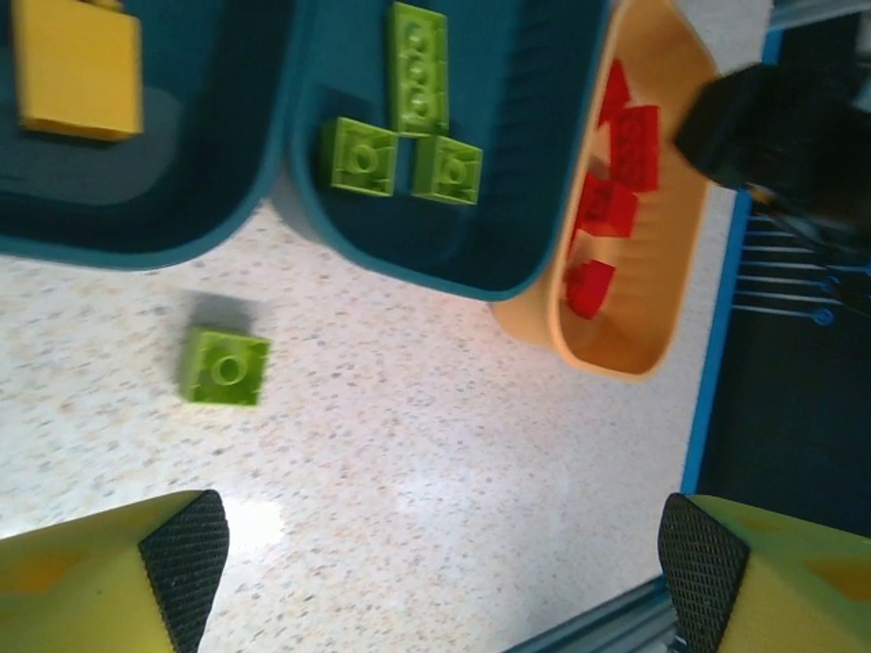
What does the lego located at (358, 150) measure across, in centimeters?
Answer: 3.6 cm.
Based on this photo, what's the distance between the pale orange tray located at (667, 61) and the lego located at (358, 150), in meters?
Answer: 0.267 m.
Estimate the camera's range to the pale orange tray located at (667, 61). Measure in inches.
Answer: 15.1 in.
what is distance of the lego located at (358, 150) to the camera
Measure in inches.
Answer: 10.1 in.
